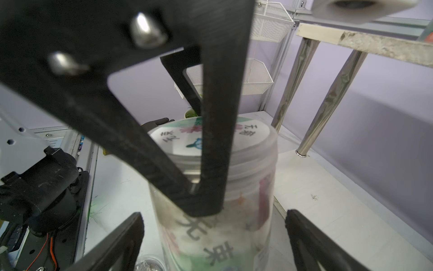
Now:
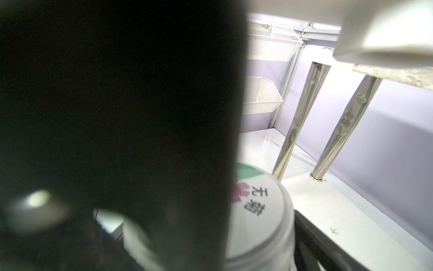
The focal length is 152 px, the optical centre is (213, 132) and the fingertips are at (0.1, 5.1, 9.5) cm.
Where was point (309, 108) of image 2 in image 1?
[297, 84]
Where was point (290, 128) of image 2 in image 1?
[278, 107]
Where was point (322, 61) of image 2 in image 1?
[312, 37]
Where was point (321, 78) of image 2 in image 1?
[310, 54]
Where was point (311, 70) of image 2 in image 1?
[301, 46]
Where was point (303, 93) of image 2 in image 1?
[292, 71]
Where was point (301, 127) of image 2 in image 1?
[289, 102]
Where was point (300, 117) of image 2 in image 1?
[289, 93]
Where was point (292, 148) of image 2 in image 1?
[280, 124]
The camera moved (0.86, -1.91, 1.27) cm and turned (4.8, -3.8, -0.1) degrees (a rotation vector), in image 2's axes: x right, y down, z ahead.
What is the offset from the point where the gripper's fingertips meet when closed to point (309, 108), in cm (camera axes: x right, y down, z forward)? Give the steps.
Same point in image 1: (297, 84)
Lens distortion: small, but non-square pixels can throw off triangulation
Depth: about 24.0 cm
Right of the camera: about 15.1 cm
Down from the camera: about -3.5 cm
Offset = (right, down, depth) - fingertips = (15.1, -3.5, 24.0) - (0.1, 5.1, 9.5) = (15.0, -8.6, 14.5) cm
Is that point where the fingertips would close? no
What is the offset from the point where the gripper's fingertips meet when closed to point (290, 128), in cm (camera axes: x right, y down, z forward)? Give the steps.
Same point in image 1: (278, 107)
Lens distortion: small, but non-square pixels can throw off triangulation
Depth: about 28.0 cm
Right of the camera: about 14.1 cm
Down from the camera: about -0.6 cm
Offset = (right, down, depth) - fingertips = (14.1, -0.6, 28.0) - (0.1, 5.1, 9.5) = (14.0, -5.7, 18.5) cm
Is that point where the fingertips would close? no
